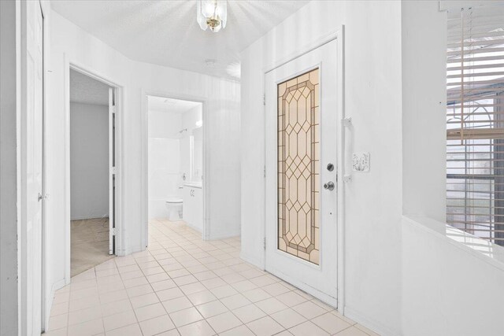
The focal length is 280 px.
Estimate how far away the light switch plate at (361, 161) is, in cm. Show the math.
Edge pixels: (361, 152), (361, 172)
True span ≈ 13.9 cm
Span in pixels = 172 - 152 = 20 px
Depth = focal length × true span / span in pixels = 280 × 13.9 / 20 = 194.6 cm
